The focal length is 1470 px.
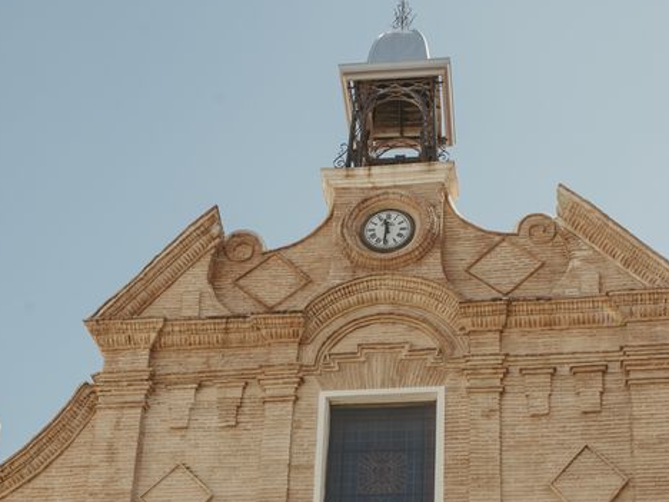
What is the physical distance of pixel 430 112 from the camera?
2404cm

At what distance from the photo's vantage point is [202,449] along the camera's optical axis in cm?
2050

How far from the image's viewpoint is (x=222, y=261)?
22324mm

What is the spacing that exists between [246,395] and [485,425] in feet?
11.3

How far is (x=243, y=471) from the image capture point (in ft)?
66.2

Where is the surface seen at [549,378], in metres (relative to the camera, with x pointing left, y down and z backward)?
(-2.94, 1.74, -20.03)

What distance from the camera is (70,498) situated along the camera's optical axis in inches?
811

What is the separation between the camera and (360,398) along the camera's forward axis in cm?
2056

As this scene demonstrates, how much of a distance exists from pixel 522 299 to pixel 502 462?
239cm

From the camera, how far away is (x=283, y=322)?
2110 centimetres

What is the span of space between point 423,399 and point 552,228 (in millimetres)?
3289

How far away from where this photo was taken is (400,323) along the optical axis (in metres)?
21.0

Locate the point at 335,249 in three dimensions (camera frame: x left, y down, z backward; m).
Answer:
(-0.01, -0.02, -21.99)

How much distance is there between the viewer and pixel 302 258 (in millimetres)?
22103

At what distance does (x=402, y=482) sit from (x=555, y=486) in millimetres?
2138

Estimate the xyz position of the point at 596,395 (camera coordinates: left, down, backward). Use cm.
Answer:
(-354, 195, -1975)

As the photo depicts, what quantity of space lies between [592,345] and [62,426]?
7.63 m

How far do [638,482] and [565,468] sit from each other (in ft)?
3.17
